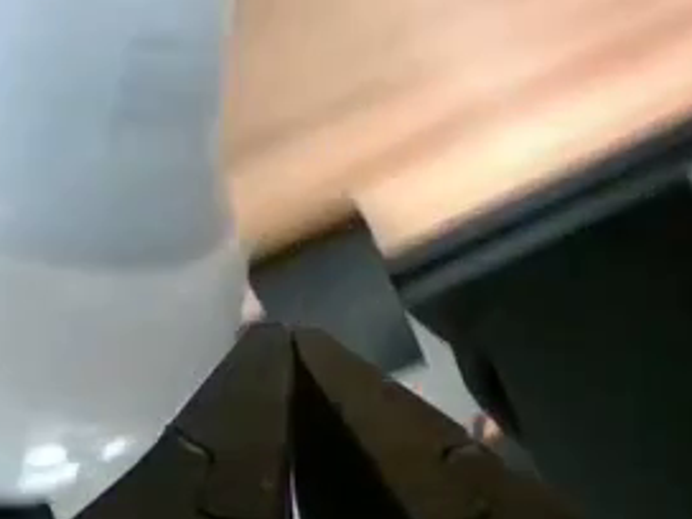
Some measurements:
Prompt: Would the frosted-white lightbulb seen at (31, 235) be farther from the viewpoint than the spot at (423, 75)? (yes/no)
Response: No

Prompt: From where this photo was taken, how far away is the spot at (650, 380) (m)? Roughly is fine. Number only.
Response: 0.50

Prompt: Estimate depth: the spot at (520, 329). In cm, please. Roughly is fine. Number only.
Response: 52

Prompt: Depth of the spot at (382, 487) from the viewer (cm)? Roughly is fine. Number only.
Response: 7

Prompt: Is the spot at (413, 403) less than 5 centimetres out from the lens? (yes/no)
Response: No

